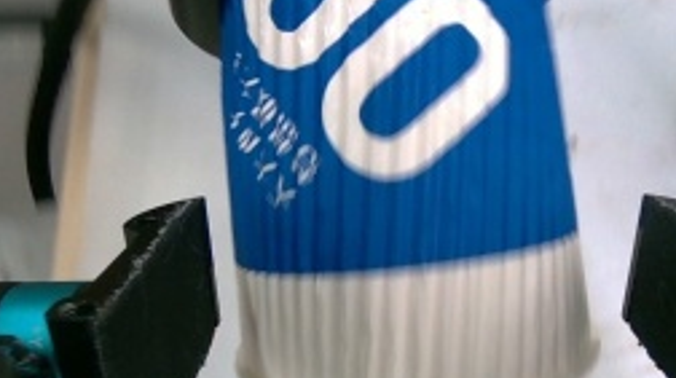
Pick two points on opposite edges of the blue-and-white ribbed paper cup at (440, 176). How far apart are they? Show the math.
Physical span ≈ 6.4 cm
Edge pixels: (231, 189), (566, 169)
Span in the image = √((566 − 231)² + (189 − 169)²) = 336 px
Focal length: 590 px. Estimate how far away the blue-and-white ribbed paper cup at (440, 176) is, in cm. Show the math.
Depth = focal length × physical span / span in the image = 590 × 6.4 / 336 = 11.2 cm
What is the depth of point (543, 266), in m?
0.108
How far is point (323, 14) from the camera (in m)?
0.105
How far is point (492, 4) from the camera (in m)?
0.103
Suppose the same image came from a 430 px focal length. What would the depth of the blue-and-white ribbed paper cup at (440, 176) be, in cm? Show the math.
Depth = focal length × physical span / span in the image = 430 × 6.4 / 336 = 8.2 cm
